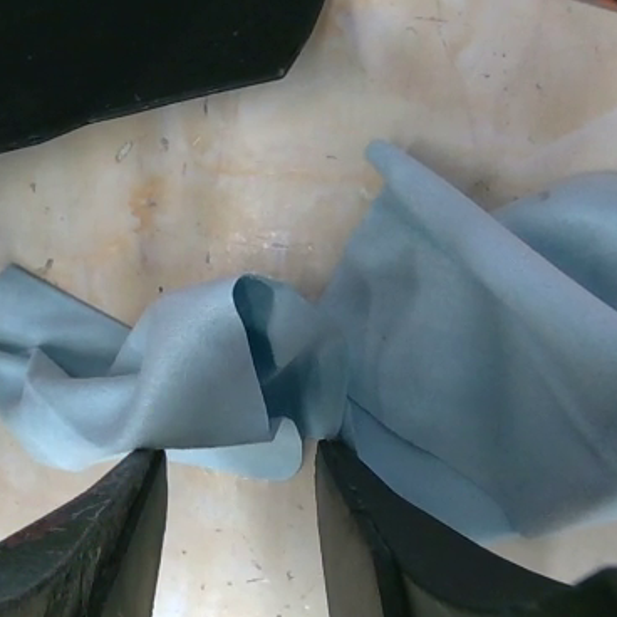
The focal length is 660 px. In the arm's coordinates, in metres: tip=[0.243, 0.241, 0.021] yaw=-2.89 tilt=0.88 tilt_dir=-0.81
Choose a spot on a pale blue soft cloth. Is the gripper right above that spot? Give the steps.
Pale blue soft cloth: at (569, 357)
Going straight down, the gripper lands at: (245, 453)
Gap right in the picture ≈ 0.067 m
Gap up in the picture ≈ 0.028 m
Picture right, in the arm's axes = (cos(yaw), sin(yaw)) = (cos(-2.89), sin(-2.89)) = (-0.969, -0.249)
Picture up, in the arm's axes = (-sin(yaw), cos(yaw)) = (0.249, -0.969)
Move = gap right · picture right + gap up · picture up = 0.067 · (-0.969, -0.249) + 0.028 · (0.249, -0.969) = (-0.058, -0.044) m
New position = tip + move = (0.243, 0.241) + (-0.058, -0.044) = (0.185, 0.197) m
Length of the move = √((-0.058)² + (-0.044)²) = 0.073 m
Lined up (within 0.02 m)? 0.073 ≥ 0.02, so no
